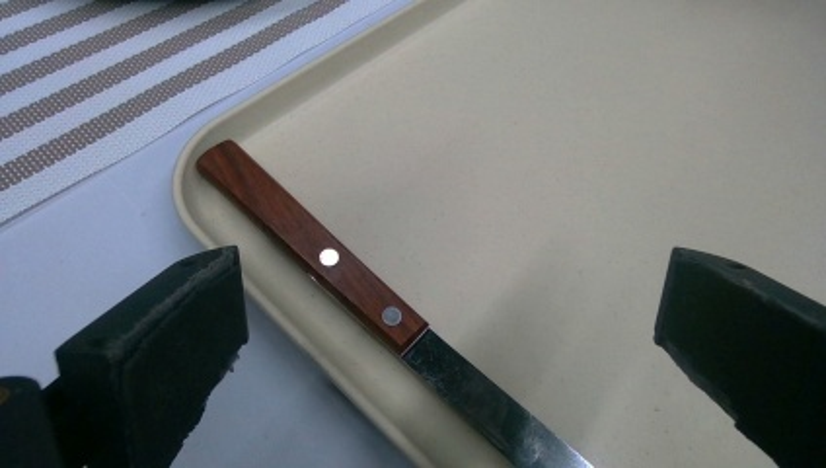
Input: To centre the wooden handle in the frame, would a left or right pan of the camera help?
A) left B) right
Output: A
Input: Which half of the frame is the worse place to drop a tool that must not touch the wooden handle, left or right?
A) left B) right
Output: A
